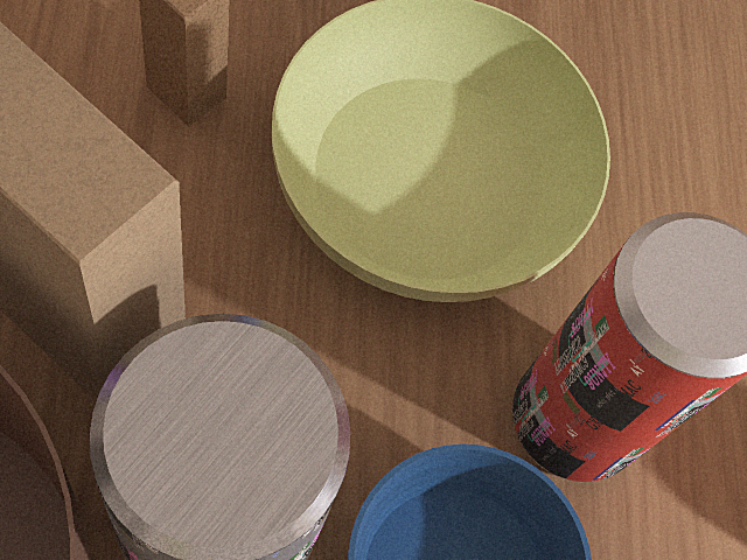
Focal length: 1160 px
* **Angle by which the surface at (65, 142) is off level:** 0 degrees
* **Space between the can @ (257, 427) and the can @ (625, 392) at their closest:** 0.08 m
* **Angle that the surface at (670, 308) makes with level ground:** 0 degrees
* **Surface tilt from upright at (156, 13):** 0 degrees
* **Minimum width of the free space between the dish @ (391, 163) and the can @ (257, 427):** 0.06 m
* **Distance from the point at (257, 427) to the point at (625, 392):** 0.12 m
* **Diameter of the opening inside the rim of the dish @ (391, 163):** 0.13 m
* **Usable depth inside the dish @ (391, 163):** 0.03 m
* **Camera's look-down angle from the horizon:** 65 degrees
